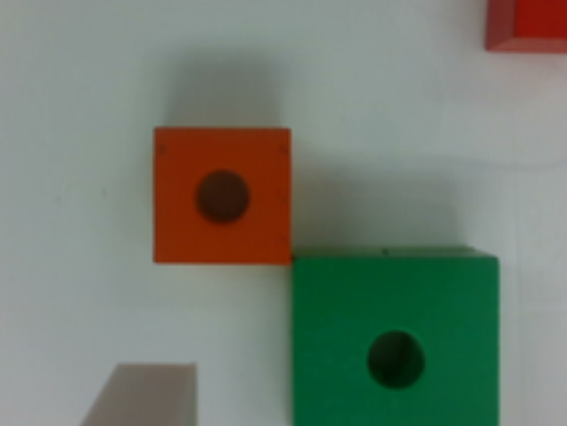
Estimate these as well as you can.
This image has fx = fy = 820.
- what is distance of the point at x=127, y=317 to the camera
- 0.260 m
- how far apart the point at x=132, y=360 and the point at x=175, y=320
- 0.019 m
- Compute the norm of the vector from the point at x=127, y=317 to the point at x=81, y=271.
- 0.020 m
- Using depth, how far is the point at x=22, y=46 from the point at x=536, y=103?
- 0.163 m
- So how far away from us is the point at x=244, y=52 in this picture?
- 0.257 m
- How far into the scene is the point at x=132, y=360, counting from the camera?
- 0.261 m
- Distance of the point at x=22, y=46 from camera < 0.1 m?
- No
